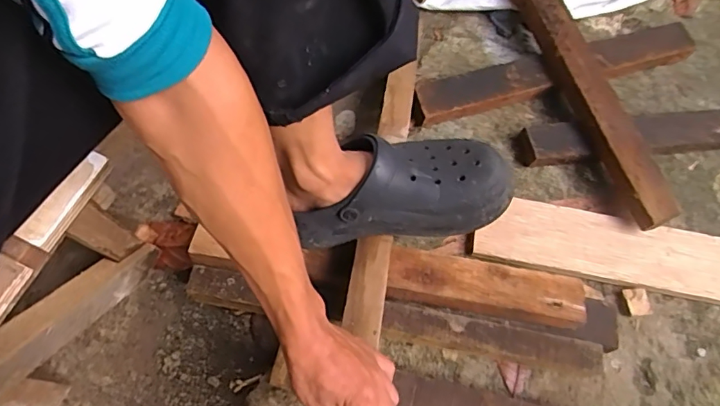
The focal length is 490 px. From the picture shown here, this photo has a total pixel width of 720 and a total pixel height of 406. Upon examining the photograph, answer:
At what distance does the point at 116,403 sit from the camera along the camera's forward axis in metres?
0.645

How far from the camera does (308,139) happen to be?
46.4 cm

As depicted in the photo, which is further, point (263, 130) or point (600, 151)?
point (600, 151)

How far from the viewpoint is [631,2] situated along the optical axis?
93.6 centimetres

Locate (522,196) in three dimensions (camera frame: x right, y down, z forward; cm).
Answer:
(24.9, -0.9, 75.9)

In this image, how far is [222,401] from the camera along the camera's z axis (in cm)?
65.7

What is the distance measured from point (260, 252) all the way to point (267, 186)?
0.053 meters

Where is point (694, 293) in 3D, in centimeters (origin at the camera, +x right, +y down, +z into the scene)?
(47.4, 12.8, 69.9)

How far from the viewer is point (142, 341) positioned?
2.225 ft

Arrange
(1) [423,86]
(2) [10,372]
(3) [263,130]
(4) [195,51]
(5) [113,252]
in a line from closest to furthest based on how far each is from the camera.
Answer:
(4) [195,51] < (3) [263,130] < (2) [10,372] < (5) [113,252] < (1) [423,86]

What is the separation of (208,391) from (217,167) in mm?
453

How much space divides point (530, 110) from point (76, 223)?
68.5cm

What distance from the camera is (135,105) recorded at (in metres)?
0.287

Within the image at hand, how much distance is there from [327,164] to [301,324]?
163 millimetres

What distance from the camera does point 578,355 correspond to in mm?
616

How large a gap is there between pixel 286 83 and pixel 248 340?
0.421 meters

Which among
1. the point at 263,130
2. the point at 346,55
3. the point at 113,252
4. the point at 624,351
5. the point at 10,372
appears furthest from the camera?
the point at 624,351

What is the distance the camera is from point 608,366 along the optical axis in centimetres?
67.0

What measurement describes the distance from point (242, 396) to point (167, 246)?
23.4 cm

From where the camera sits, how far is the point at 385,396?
0.449 metres

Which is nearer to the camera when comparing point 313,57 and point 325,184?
point 313,57

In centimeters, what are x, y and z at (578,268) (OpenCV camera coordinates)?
(30.9, 9.2, 69.9)
